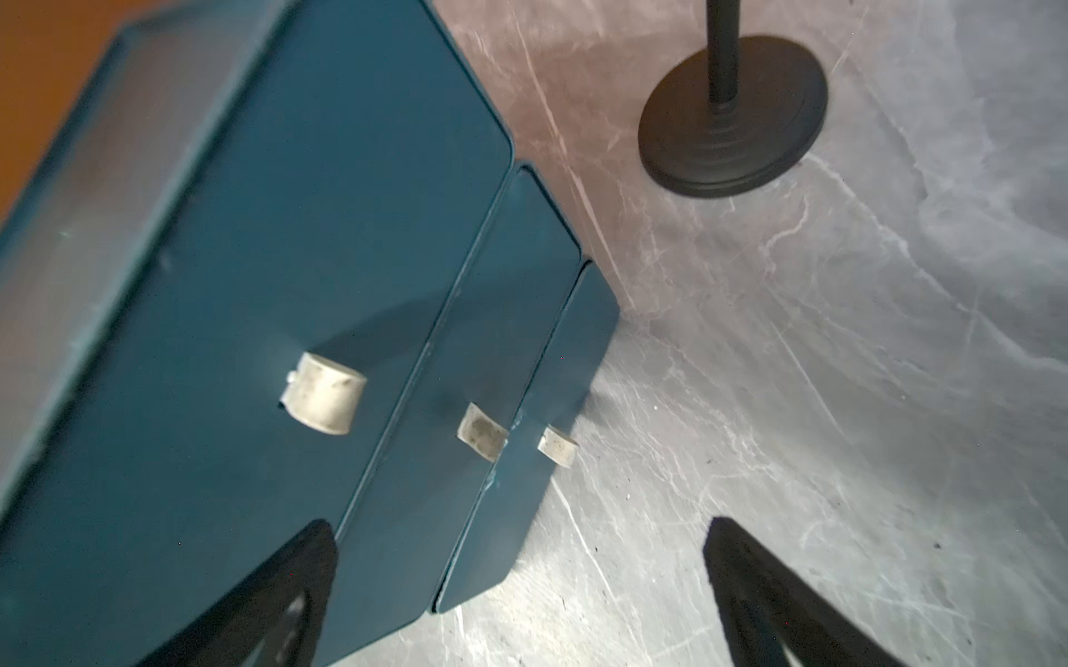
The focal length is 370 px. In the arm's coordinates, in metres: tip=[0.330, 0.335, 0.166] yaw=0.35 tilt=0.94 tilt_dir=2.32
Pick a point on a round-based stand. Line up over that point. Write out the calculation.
Round-based stand: at (713, 149)
Spot straight below the gripper: (644, 510)
Error right in the picture ≈ 0.071 m
Error up in the picture ≈ 0.205 m
Picture right, in the arm's axes = (cos(yaw), sin(yaw)) = (cos(0.35), sin(0.35)) = (0.939, 0.343)
Picture up, in the arm's axes = (-sin(yaw), cos(yaw)) = (-0.343, 0.939)
Move = error right · picture right + error up · picture up = 0.071 · (0.939, 0.343) + 0.205 · (-0.343, 0.939) = (-0.004, 0.217) m
New position = tip + move = (0.330, 0.335) + (-0.004, 0.217) = (0.326, 0.552) m
Length of the move = √((-0.004)² + 0.217²) = 0.217 m
Already lined up (within 0.02 m)? 0.217 ≥ 0.02, so no
